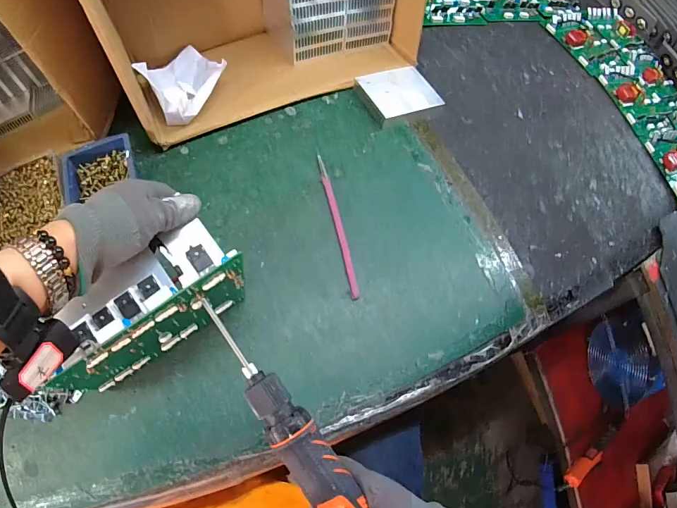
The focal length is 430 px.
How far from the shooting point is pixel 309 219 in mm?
517

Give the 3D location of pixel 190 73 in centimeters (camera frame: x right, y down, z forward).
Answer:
(-20.3, -27.3, 57.9)

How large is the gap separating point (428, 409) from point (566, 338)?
45.3cm

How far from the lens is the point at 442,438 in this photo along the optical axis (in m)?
1.15

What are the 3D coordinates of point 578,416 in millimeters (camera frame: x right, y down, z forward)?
(603, 352, 869)

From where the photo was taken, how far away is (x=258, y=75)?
0.59 m

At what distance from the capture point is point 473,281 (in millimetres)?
510

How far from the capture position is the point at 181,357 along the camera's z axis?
43.6 cm

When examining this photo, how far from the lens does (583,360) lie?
0.91 meters

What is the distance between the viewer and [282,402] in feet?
1.06

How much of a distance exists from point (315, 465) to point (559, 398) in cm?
82.0

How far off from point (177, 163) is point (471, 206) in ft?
1.28

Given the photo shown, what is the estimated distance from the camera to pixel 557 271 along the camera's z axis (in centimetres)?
53.9

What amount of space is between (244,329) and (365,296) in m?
0.14

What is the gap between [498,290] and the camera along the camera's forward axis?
509mm

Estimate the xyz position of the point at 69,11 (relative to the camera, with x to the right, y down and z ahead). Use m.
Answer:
(-0.279, -0.291, 0.367)

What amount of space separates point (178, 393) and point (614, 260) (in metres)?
0.63

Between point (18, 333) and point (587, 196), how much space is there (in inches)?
28.59
